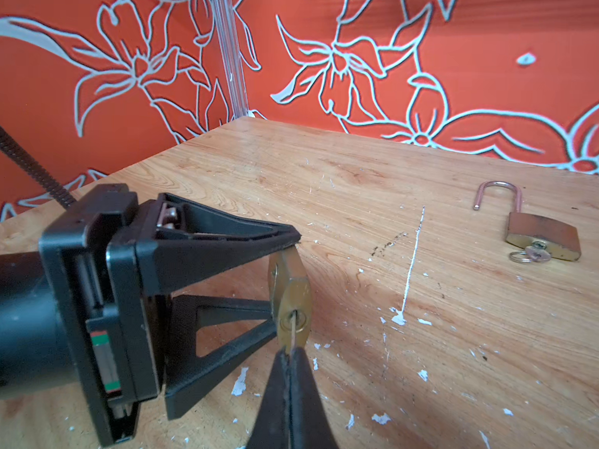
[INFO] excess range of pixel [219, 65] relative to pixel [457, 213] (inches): 13.4
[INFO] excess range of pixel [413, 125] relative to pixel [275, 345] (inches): 11.6
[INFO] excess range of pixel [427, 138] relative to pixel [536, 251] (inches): 9.5
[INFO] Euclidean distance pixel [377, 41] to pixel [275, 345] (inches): 20.4
